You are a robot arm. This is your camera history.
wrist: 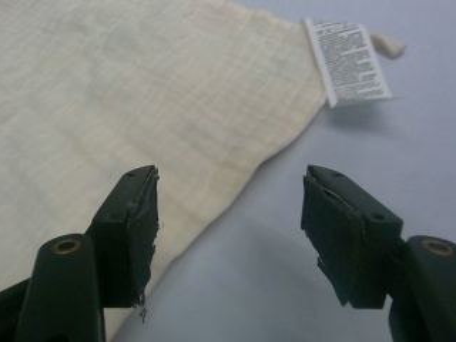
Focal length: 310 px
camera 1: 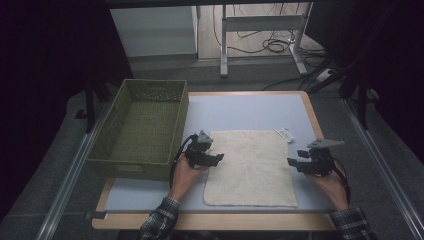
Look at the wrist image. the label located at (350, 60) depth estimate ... 18 cm
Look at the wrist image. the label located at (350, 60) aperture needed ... 4 cm
